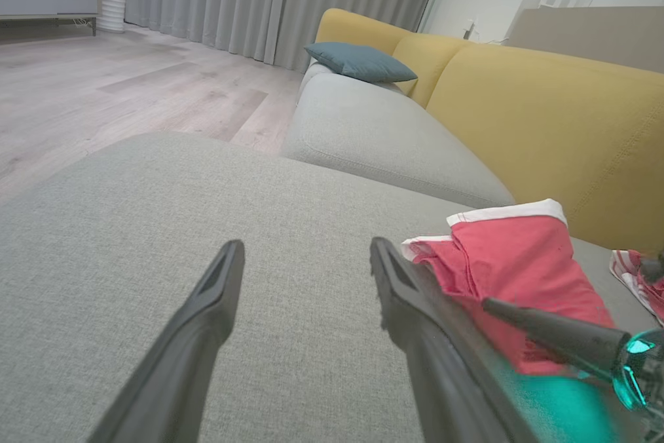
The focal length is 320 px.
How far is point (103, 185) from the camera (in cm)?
32.4
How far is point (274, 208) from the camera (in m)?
0.35
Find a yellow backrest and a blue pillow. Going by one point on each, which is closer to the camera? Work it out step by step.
Yellow backrest: pixel (573, 122), depth ≈ 69.1 cm
Blue pillow: pixel (359, 61), depth ≈ 161.5 cm
Comparison: 69.1 < 161.5
Closer: yellow backrest
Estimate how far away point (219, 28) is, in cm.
337.4
